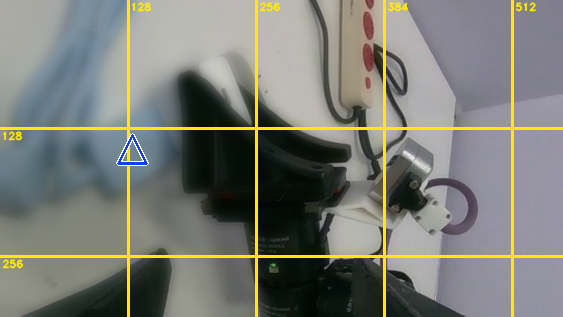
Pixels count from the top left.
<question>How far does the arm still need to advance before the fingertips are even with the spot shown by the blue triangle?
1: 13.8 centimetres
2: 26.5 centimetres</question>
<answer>1</answer>
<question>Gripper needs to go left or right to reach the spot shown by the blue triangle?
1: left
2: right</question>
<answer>1</answer>
